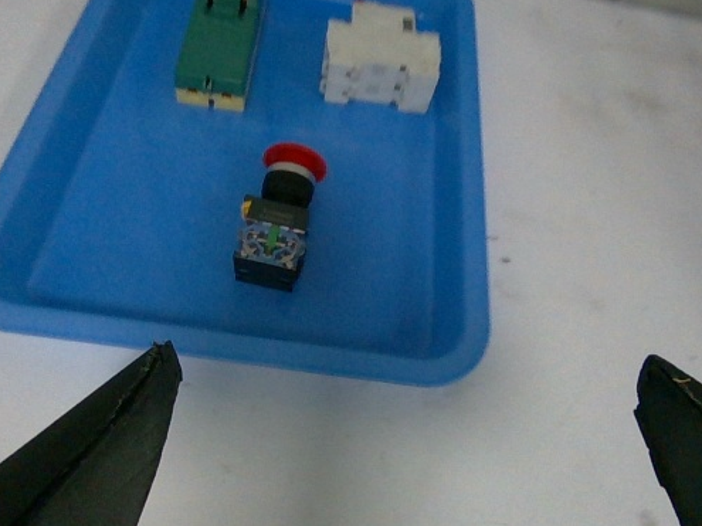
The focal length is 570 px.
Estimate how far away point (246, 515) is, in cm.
25.5
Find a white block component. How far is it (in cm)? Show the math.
Pixel: (380, 58)
Opposite edges: (326, 48), (440, 63)
Apparent size = √((440 - 326)² + (63 - 48)²) = 115 px
Real size ≈ 7.6 cm
Distance = focal length × real size / apparent size = 570 × 7.6 / 115 = 37.7 cm
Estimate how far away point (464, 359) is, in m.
0.28
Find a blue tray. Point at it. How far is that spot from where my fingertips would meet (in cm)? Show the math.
Where the fingertips would meet: at (398, 350), depth ≈ 10.2 cm
Blue tray: at (67, 166), depth ≈ 32.3 cm
Forward = object depth - fingertip depth = 32.3 - 10.2 = 22.1 cm
Right of the fingertips ≈ -17.0 cm
Down from the fingertips ≈ -5.8 cm
Total distance = √(forward² + right² + down²) = √(22.1² + (-17.0)² + (-5.8)²) = 28.5 cm
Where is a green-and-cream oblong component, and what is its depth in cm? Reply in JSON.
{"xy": [223, 31], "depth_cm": 37.2}
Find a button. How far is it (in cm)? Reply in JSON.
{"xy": [275, 221], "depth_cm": 29.8}
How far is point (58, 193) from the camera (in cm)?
31.6
